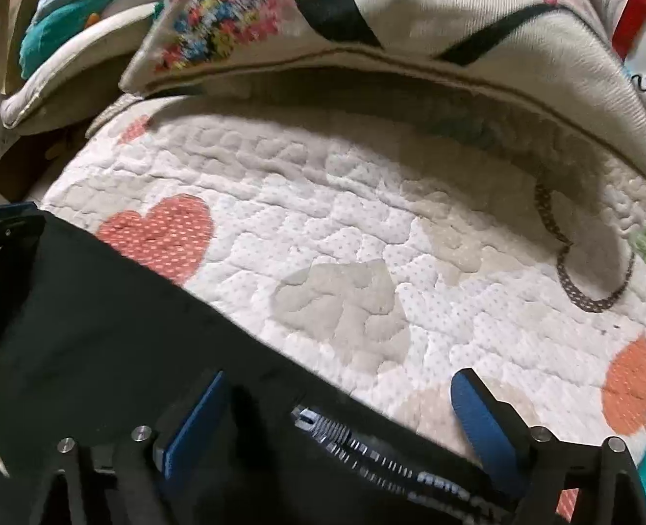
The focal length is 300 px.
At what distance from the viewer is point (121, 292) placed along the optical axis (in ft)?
0.48

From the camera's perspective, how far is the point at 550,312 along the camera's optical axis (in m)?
0.15

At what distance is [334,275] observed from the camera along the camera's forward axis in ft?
0.52

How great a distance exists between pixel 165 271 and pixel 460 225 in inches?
6.96

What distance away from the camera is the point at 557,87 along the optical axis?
0.09 meters

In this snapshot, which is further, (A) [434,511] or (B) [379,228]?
(B) [379,228]

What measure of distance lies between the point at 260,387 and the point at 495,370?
0.396 ft

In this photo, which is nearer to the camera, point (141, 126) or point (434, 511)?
point (434, 511)

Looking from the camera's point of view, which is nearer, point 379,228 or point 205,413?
point 205,413

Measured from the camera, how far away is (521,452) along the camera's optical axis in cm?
5.8

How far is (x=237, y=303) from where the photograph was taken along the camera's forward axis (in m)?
0.15

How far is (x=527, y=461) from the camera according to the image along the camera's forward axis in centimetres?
5.5

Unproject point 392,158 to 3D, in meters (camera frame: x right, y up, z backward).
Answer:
(0.043, 0.067, -0.180)

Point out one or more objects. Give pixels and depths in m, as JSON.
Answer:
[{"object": "quilt", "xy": [346, 243], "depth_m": 0.167}, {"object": "metal zipper", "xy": [346, 444], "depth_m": 0.115}, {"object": "pants", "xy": [101, 316], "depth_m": 0.136}]

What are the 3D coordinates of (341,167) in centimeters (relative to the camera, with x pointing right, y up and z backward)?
(1.1, 5.9, -18.0)

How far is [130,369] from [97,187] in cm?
15.6

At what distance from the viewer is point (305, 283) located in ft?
0.51

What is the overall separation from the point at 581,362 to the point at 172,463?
21.7 cm
